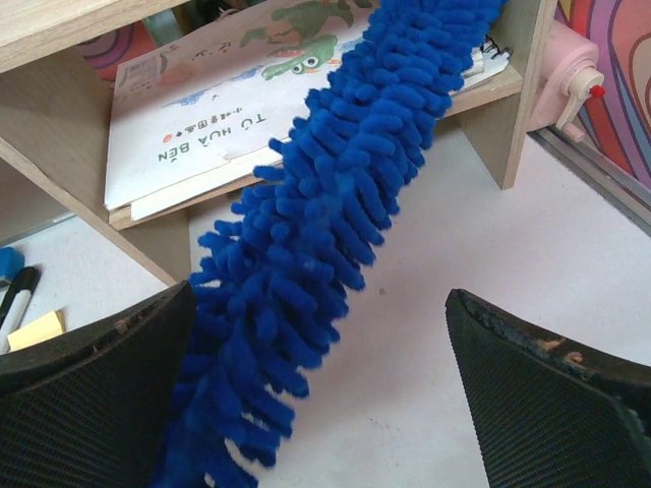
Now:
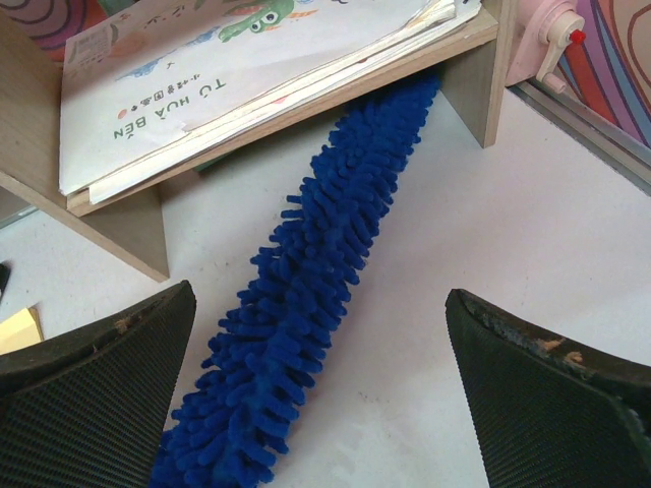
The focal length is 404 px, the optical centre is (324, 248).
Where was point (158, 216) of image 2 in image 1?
[185, 231]
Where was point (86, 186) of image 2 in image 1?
[129, 203]
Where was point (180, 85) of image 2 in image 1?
[223, 117]
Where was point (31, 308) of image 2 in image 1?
[57, 311]
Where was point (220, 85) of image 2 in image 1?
[260, 120]
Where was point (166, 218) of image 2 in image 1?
[192, 233]
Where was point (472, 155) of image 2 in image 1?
[491, 195]
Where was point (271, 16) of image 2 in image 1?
[311, 61]
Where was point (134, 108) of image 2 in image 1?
[179, 134]
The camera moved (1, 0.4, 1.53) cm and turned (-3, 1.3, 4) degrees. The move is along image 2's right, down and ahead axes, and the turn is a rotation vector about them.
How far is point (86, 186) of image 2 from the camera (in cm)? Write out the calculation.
Same point in image 1: (129, 203)
Lens distortion: small
Corrected for the turn = (129, 203) rotated by (3, -1.3, -4) degrees = (113, 195)
Parallax in x = 113 - 86 = 27 px
Pixels from centre = 113 - 324 = -211 px
Depth = (focal length * move right - pixels from centre * move ahead) / parallax = (404 * 1 - (-211) * 1.53) / 27 = (404 - (-322.83)) / 27 = 726.83 / 27 = 26.9 cm
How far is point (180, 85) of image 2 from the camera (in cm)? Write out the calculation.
Same point in image 1: (223, 117)
Lens distortion: small
Corrected for the turn = (223, 117) rotated by (3, -1.3, -4) degrees = (201, 100)
Parallax in x = 201 - 180 = 21 px
Pixels from centre = 201 - 324 = -123 px
Depth = (focal length * move right - pixels from centre * move ahead) / parallax = (404 * 1 - (-123) * 1.53) / 21 = (404 - (-188.19)) / 21 = 592.19 / 21 = 28.2 cm
